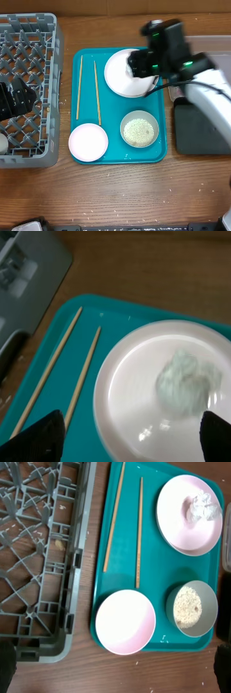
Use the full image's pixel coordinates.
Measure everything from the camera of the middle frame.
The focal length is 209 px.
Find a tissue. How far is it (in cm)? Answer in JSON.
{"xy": [188, 385], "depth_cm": 25.1}
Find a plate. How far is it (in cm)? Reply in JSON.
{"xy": [124, 391], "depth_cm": 26.4}
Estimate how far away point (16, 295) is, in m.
0.301
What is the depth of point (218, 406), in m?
0.233
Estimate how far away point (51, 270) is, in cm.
34.6
